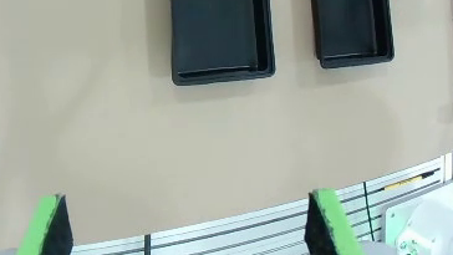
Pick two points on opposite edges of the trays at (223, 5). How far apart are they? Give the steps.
Physical size ≈ 13.0 cm
Edges: (171, 9), (269, 2)
Size in the image = √((269 − 171)² + (9 − 2)²) = 98 px
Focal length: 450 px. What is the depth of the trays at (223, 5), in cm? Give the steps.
Depth = focal length × physical size / size in the image = 450 × 13.0 / 98 = 59.7 cm
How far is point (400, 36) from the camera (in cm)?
68.2
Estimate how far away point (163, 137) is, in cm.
56.9
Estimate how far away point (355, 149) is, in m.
0.658
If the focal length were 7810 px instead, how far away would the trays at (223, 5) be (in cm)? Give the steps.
Depth = focal length × physical size / size in the image = 7810 × 13.0 / 98 = 1036.0 cm
